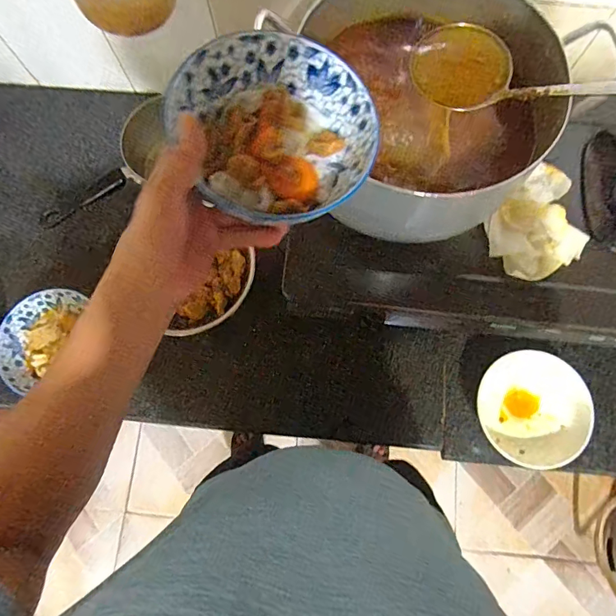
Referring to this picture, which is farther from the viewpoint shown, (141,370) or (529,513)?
(529,513)

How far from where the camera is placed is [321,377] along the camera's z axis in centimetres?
73.9

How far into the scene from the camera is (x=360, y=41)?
0.590m

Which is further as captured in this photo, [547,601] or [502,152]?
[547,601]

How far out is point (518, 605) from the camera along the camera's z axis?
1170 millimetres

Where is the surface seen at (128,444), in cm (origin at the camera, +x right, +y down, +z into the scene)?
(-52.8, 40.1, 125.7)

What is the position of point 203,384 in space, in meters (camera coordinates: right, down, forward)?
(-0.173, 0.125, 0.707)

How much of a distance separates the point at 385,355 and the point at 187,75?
51.7cm

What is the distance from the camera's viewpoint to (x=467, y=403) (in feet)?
2.299

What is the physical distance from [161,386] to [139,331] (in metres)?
0.397

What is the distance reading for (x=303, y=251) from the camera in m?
0.690

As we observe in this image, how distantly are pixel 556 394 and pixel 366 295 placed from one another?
0.335 meters

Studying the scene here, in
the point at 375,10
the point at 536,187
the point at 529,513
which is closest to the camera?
the point at 375,10

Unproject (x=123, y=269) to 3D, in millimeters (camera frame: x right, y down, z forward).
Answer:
(-136, -28, 315)

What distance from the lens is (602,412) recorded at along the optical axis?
70.2cm

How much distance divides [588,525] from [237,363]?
118.7 centimetres

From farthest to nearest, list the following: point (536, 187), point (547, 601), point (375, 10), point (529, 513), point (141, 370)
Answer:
point (529, 513)
point (547, 601)
point (536, 187)
point (375, 10)
point (141, 370)

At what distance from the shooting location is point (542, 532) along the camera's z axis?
4.085 ft

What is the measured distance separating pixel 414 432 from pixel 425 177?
16.00 inches

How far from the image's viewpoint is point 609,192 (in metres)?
0.664

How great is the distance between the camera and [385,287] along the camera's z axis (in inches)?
27.73

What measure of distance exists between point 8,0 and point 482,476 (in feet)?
5.232
